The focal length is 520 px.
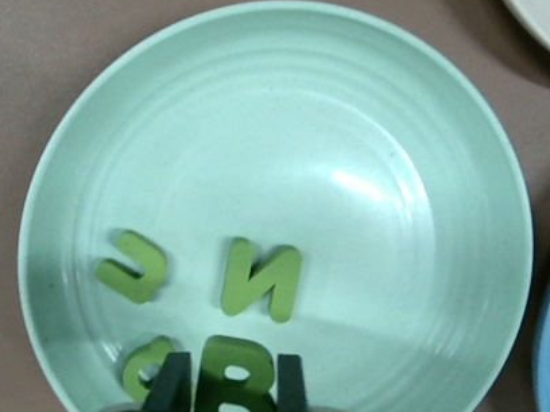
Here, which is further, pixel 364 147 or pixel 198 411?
pixel 364 147

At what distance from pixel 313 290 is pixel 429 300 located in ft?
0.169

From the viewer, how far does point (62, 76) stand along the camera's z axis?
0.205 m

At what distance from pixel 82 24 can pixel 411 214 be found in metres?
0.155

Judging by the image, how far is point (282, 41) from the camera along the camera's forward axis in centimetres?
19.6

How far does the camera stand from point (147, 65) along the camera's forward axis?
7.34 inches

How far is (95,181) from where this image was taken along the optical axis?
0.201 meters

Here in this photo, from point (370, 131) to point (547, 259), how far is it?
10.6cm

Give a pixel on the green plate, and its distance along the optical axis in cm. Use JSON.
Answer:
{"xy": [274, 50], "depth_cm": 19.9}

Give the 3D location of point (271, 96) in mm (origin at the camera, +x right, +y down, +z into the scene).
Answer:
(-1, -44, 210)

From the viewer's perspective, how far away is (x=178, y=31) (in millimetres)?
181

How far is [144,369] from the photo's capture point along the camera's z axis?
0.215 m

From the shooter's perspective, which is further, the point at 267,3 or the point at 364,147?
the point at 364,147

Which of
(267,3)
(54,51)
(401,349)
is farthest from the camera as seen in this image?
(401,349)

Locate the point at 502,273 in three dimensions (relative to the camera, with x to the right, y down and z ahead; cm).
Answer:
(9.4, 2.8, 21.8)

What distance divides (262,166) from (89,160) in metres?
0.067

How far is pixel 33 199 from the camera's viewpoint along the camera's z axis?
183 mm

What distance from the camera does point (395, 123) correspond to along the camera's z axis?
0.705 feet
